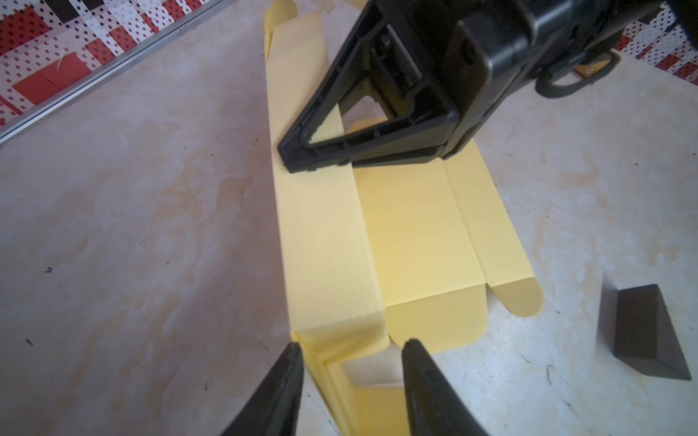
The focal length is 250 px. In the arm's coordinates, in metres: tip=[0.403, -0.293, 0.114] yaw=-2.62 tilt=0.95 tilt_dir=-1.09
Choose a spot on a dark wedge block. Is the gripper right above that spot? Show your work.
Dark wedge block: pixel (642, 331)
Spot straight below the gripper: (349, 357)
Gap right in the picture ≈ 0.235 m
Gap up in the picture ≈ 0.014 m
Picture right, in the arm's axes = (cos(yaw), sin(yaw)) = (cos(-2.62), sin(-2.62)) = (-0.867, -0.498)
Picture up, in the arm's axes = (-sin(yaw), cos(yaw)) = (0.498, -0.867)
Move = gap right × picture right + gap up × picture up = 0.235 × (-0.867, -0.498) + 0.014 × (0.498, -0.867) = (-0.197, -0.129) m
Goal = tip + move = (0.403, -0.293) + (-0.197, -0.129) = (0.206, -0.422) m
Length of the move = √((-0.197)² + (-0.129)²) = 0.235 m
Lined up (within 0.02 m)? 0.235 ≥ 0.02, so no
